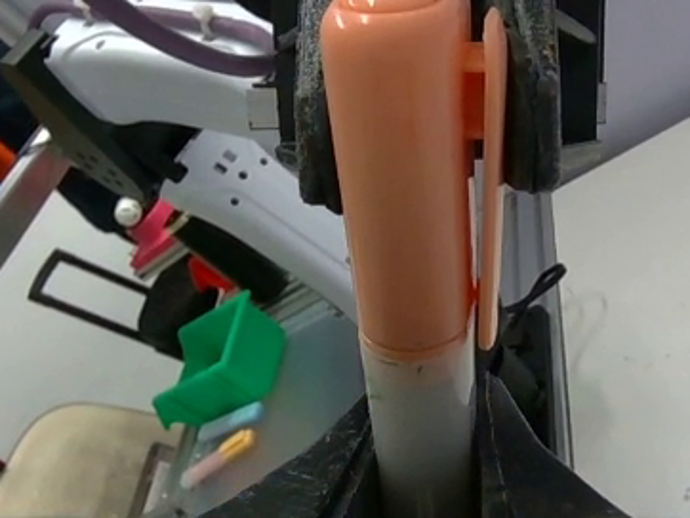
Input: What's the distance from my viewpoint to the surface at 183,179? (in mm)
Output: Approximately 493 millimetres.
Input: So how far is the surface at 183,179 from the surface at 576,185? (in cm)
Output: Approximately 44.0 centimetres.
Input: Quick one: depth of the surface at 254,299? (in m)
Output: Approximately 1.083 metres.
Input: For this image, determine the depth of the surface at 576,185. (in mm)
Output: Approximately 768 millimetres.
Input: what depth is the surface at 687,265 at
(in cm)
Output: Approximately 58.8 centimetres.
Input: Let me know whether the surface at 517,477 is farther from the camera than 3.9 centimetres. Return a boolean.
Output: True
